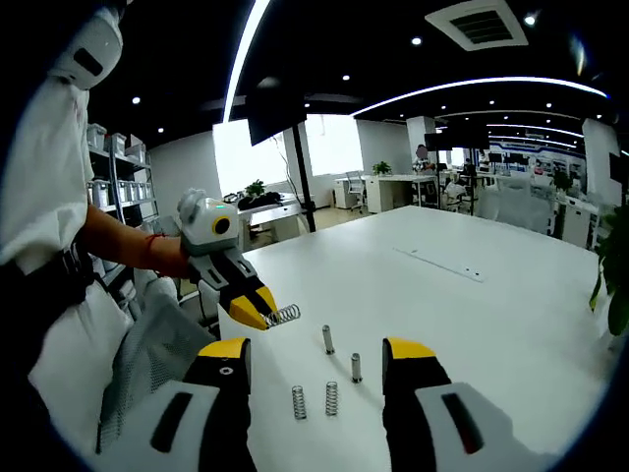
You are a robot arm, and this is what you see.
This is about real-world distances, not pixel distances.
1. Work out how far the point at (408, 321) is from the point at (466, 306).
13.7cm
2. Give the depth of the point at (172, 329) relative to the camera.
27.4cm
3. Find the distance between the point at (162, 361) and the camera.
21.0cm
